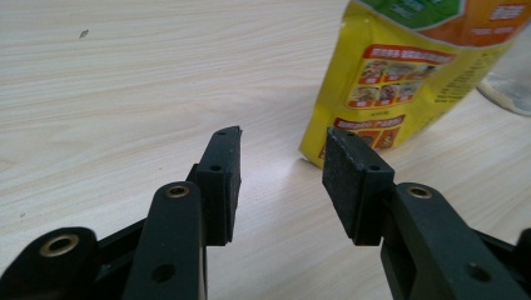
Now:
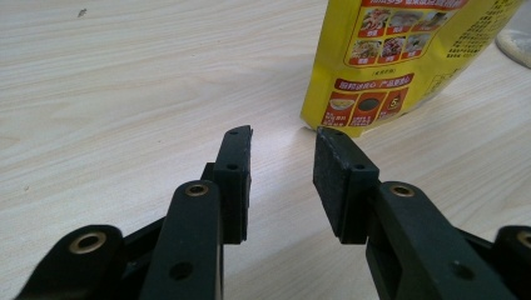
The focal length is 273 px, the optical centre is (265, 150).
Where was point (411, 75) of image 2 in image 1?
[403, 116]
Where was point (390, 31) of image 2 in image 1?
[386, 79]
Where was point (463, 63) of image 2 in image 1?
[449, 107]
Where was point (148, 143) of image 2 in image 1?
[149, 170]
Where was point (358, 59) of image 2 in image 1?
[357, 102]
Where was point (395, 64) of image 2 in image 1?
[389, 107]
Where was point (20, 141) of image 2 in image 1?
[17, 165]
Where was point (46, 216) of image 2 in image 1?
hidden
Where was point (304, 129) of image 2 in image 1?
[301, 160]
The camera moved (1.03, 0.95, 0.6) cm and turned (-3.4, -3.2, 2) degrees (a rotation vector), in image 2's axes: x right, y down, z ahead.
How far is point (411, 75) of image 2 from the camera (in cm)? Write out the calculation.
Match in image 1: (403, 116)
Lens distortion: small
Without the rotation = (403, 116) rotated by (3.4, 3.2, -2) degrees = (423, 93)
Disparity in y = 93 - 75 = 18 px
Pixels from centre = 93 - 150 = -57 px
Depth = (focal length × move down - pixels from centre × move ahead) / disparity = (273 × 0.95 - (-57) × 0.6) / 18 = (259.35 - (-34.2)) / 18 = 293.55 / 18 = 16.3 cm
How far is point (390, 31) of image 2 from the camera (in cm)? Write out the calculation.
Match in image 1: (386, 79)
Lens distortion: small
Without the rotation = (386, 79) rotated by (3.4, 3.2, -2) degrees = (404, 55)
Disparity in y = 55 - 31 = 24 px
Pixels from centre = 55 - 150 = -95 px
Depth = (focal length × move down - pixels from centre × move ahead) / disparity = (273 × 0.95 - (-95) × 0.6) / 24 = (259.35 - (-57)) / 24 = 316.35 / 24 = 13.2 cm
